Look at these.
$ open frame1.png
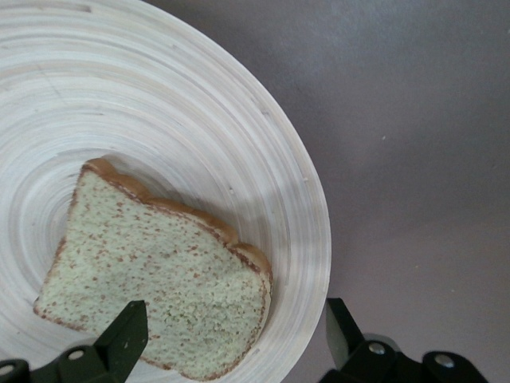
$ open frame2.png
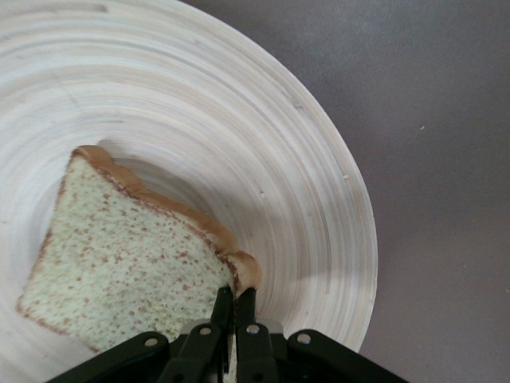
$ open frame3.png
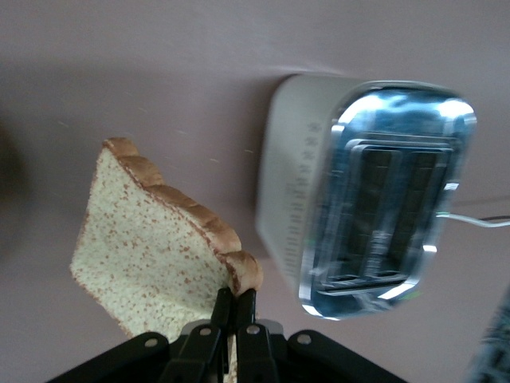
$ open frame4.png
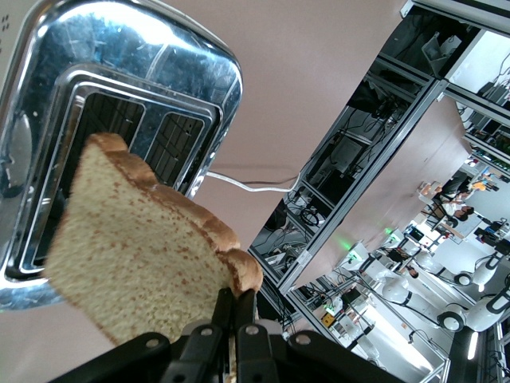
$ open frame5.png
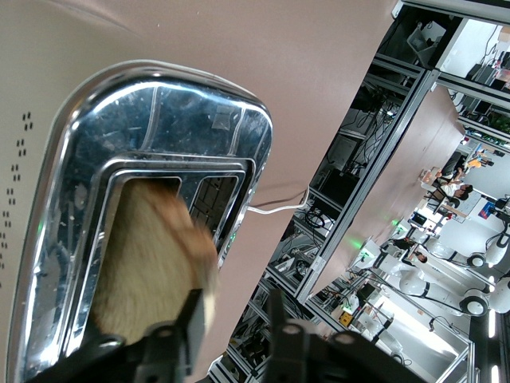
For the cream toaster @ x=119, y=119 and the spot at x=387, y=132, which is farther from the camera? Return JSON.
{"value": "spot at x=387, y=132"}
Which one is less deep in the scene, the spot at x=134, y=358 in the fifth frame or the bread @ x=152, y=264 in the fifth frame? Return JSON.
{"value": "spot at x=134, y=358 in the fifth frame"}
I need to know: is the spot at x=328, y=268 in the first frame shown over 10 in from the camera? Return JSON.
{"value": false}
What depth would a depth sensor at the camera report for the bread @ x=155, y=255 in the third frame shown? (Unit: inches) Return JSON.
{"value_in": 6.6}
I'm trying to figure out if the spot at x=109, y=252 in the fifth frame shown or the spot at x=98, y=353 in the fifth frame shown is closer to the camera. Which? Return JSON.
{"value": "spot at x=98, y=353 in the fifth frame shown"}
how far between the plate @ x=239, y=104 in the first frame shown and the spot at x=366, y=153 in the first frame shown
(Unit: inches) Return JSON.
{"value_in": 3.8}
